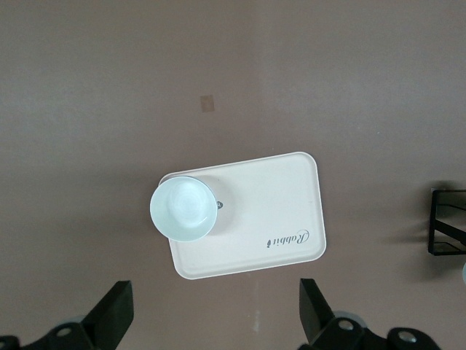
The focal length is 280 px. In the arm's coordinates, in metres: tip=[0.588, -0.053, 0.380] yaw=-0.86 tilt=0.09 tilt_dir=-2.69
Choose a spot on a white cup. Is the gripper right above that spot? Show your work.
White cup: at (183, 202)
Spot straight below the gripper: (234, 175)
Offset right in the picture ≈ -0.096 m
Offset up in the picture ≈ -0.045 m
Picture right, in the arm's axes = (cos(yaw), sin(yaw)) = (cos(-0.86), sin(-0.86)) = (0.652, -0.758)
Picture up, in the arm's axes = (-sin(yaw), cos(yaw)) = (0.758, 0.652)
Move = offset right × picture right + offset up × picture up = -0.096 × (0.652, -0.758) + (-0.045) × (0.758, 0.652) = (-0.097, 0.043) m
Goal = tip + move = (0.588, -0.053) + (-0.097, 0.043) = (0.491, -0.010) m
Length of the move = √((-0.097)² + 0.043²) = 0.106 m
Lined up (within 0.02 m)? 0.106 ≥ 0.02, so no
